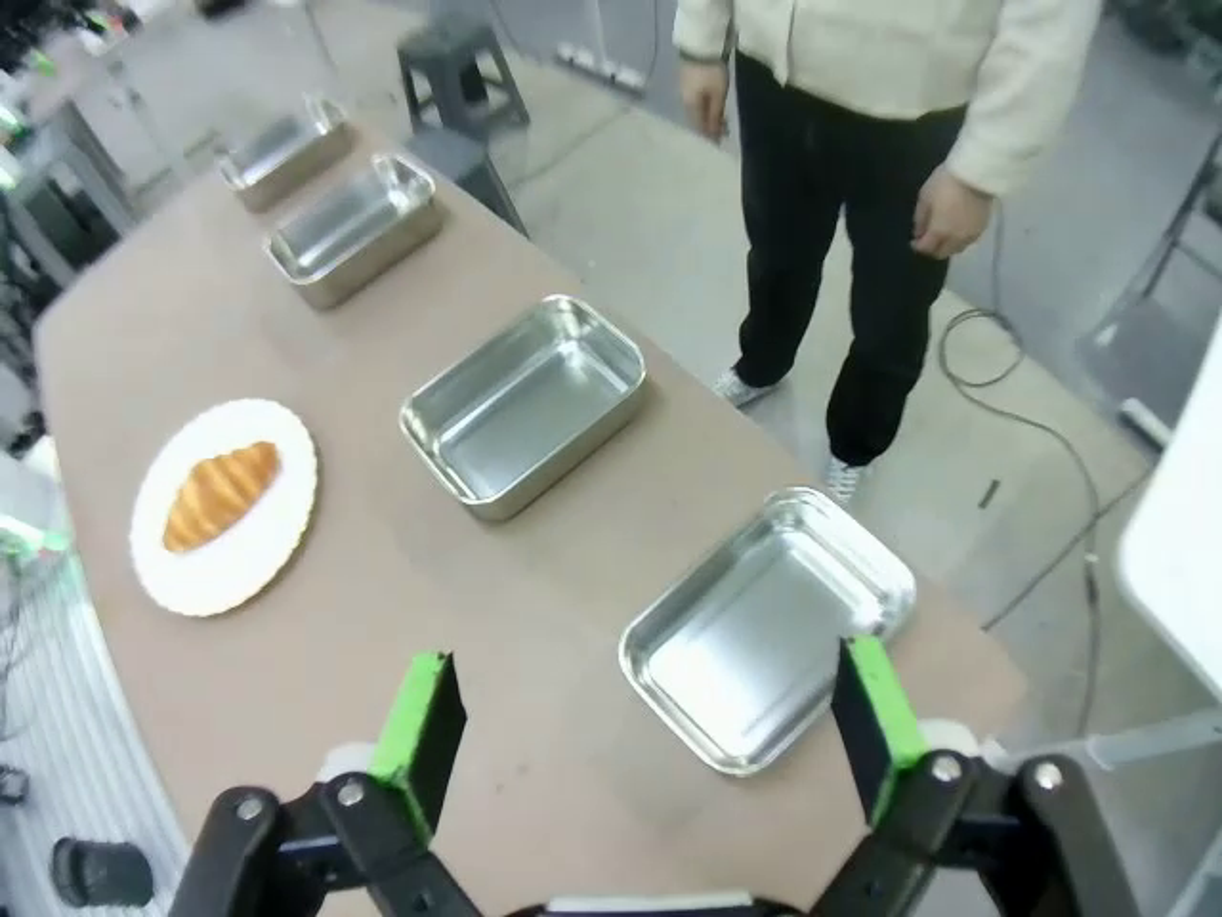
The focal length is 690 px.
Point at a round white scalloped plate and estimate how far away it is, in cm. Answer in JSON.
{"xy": [205, 581], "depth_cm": 54.4}
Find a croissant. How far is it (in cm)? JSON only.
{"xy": [226, 486], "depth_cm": 56.2}
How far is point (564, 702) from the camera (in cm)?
47.7
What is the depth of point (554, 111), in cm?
229.3
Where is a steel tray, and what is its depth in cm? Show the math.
Location: (732, 654)
Opposite edges: (668, 725), (868, 533)
Apparent span = √((868 - 668)² + (725 - 533)²) = 277 px
Actual span ≈ 18.9 cm
Distance = focal length × actual span / apparent span = 690 × 18.9 / 277 = 47.1 cm
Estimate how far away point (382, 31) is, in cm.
281.5
